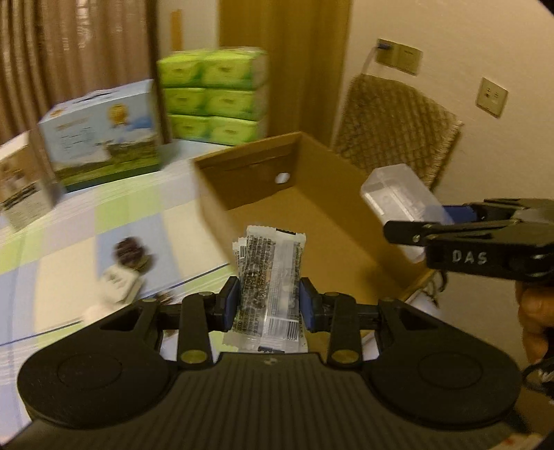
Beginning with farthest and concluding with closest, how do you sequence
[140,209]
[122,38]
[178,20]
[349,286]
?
[122,38], [178,20], [140,209], [349,286]

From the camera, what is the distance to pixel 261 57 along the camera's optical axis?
1.665 feet

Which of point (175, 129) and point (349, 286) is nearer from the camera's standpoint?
point (349, 286)

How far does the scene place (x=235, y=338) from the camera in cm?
12.5

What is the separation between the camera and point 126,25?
2.873ft

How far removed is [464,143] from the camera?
0.57 meters

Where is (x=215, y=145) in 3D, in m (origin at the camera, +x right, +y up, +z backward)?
(-0.147, 0.197, -0.657)

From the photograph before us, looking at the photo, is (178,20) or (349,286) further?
(178,20)

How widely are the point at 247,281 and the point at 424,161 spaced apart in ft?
2.35

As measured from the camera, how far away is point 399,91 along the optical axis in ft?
2.12

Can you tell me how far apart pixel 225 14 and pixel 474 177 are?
830 millimetres

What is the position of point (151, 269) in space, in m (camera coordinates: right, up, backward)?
(-0.188, -0.078, -0.374)

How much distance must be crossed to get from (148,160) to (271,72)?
1.476ft

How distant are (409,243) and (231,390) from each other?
0.17m

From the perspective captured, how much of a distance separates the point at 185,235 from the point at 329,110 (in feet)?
2.56

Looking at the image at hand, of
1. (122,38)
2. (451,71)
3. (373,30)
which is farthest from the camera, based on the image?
(122,38)

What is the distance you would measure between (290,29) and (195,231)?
0.65 meters

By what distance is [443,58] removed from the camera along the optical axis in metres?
0.51

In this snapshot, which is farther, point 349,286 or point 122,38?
point 122,38

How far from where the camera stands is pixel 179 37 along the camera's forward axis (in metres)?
0.75

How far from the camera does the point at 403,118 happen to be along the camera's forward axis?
664mm

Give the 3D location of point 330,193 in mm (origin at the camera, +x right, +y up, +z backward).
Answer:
(106, 46, -443)

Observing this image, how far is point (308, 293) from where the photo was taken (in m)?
0.12
